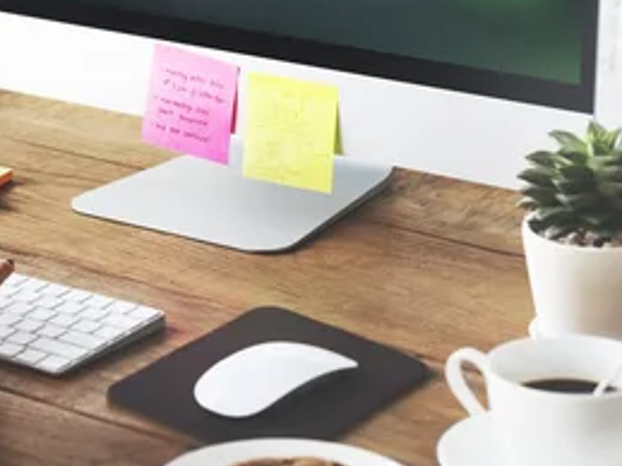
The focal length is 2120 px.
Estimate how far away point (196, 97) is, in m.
1.559
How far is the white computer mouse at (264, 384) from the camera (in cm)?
127.8
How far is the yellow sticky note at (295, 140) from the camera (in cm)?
151.4
